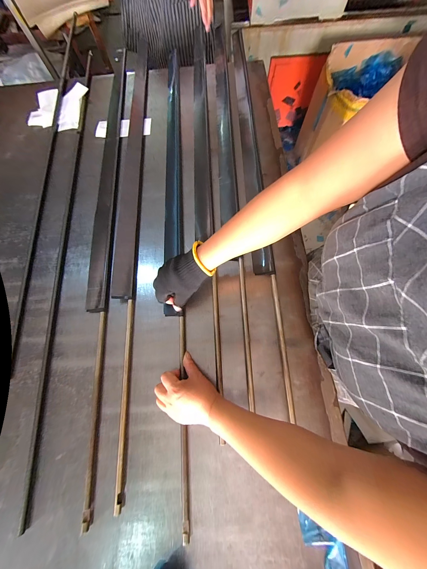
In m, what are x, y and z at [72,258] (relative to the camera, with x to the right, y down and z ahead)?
(-0.343, -0.063, 0.512)

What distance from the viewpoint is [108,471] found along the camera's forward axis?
0.383m

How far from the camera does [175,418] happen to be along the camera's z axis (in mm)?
380

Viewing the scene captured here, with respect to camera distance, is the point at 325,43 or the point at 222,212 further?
the point at 325,43

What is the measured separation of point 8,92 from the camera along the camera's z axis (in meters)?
0.709

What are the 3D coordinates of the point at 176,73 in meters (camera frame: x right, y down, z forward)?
(-0.119, -0.676, 0.675)

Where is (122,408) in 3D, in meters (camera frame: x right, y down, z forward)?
(-0.174, 0.239, 0.404)

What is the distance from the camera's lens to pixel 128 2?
1.027 metres

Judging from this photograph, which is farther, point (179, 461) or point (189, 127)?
point (189, 127)

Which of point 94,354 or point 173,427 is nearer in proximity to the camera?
point 173,427

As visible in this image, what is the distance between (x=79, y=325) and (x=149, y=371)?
0.191 meters

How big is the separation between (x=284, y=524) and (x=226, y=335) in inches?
12.70

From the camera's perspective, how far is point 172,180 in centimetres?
57.6

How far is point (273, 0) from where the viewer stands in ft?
3.349

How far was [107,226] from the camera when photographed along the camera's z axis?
516 mm

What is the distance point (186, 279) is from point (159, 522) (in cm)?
42.0

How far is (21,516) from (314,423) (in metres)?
0.551

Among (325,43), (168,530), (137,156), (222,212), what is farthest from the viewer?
(325,43)

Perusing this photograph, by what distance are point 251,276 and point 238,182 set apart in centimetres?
27.0

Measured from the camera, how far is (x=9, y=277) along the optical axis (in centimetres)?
50.4

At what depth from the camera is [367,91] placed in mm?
1136

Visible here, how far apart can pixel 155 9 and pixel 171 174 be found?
3.201ft

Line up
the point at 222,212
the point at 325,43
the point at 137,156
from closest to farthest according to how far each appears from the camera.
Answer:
the point at 222,212 < the point at 137,156 < the point at 325,43
